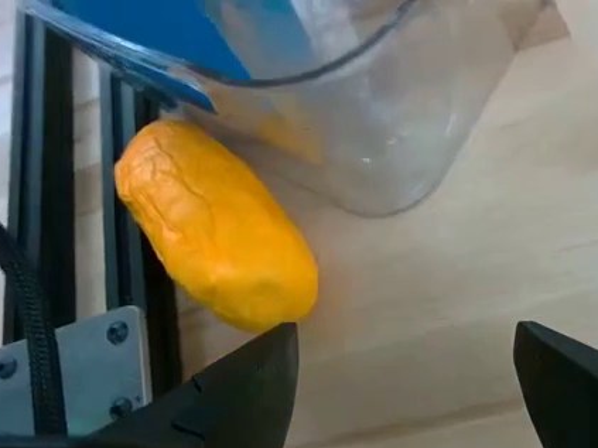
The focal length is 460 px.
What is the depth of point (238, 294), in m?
0.16
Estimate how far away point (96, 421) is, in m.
0.17
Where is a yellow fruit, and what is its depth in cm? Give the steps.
Position in the image: (229, 246)
Endpoints: (166, 266), (265, 190)
Size in pixels = sqrt((265 - 166)**2 + (266 - 190)**2) = 125 px
True size ~ 4.6 cm
Depth = focal length * true size / size in pixels = 460 * 4.6 / 125 = 16.9 cm
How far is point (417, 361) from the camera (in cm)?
17.8
